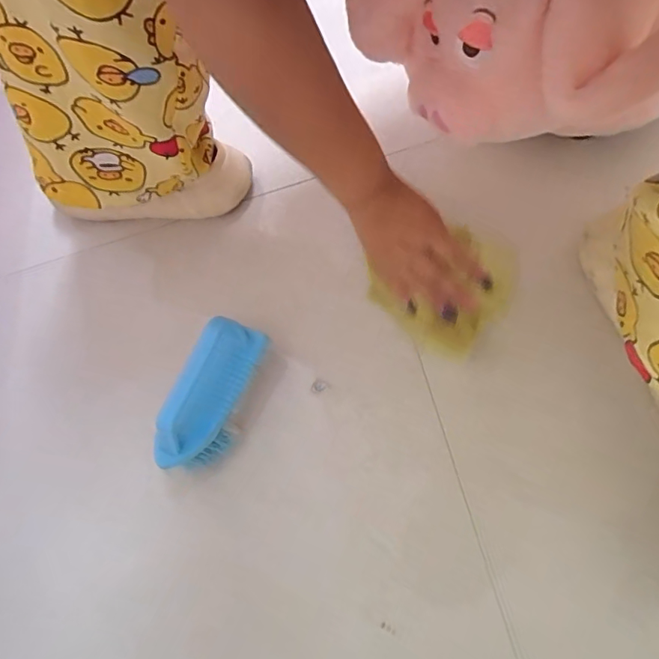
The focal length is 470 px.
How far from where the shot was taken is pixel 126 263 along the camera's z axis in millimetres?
577

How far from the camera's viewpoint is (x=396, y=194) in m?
0.42

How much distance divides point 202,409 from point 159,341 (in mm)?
177

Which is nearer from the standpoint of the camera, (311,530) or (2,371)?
(311,530)

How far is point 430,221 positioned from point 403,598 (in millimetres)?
307

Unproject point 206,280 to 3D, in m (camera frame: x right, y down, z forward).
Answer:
(-0.142, -0.056, 0.549)

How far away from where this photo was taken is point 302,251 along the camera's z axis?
1.670ft

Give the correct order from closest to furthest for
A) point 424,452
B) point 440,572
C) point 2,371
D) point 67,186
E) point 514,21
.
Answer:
point 514,21 → point 440,572 → point 424,452 → point 67,186 → point 2,371

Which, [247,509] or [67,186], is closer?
[247,509]

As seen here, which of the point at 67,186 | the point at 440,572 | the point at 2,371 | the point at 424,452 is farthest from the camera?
the point at 2,371

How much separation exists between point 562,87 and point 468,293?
17.2 centimetres

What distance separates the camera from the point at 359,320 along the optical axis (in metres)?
0.45

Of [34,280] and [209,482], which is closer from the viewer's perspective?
[209,482]

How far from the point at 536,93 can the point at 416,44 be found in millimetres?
108

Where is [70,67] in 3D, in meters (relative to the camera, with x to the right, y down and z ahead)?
(-0.206, -0.208, 0.387)

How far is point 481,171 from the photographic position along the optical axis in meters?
0.51

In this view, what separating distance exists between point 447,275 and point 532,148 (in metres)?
0.19

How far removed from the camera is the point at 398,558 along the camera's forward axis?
354 millimetres

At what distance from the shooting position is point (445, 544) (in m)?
0.35

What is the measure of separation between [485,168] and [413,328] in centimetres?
21.2

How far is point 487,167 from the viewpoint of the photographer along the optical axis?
50.9cm

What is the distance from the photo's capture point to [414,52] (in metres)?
0.37

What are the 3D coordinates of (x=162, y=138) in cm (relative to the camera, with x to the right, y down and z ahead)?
(-15.0, -17.0, 43.2)
